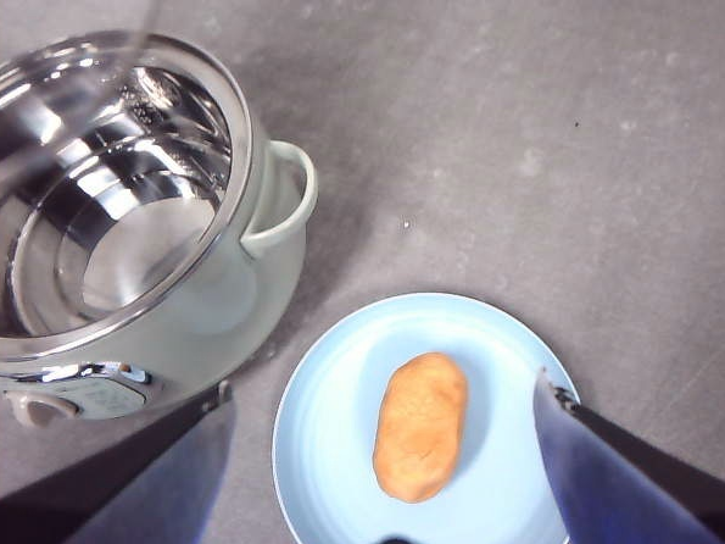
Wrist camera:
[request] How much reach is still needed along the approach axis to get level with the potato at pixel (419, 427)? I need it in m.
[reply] 0.155 m from the fingertips.
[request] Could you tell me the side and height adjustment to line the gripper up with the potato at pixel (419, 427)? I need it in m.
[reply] Move 0.019 m right and 0.118 m down to align with the potato at pixel (419, 427).
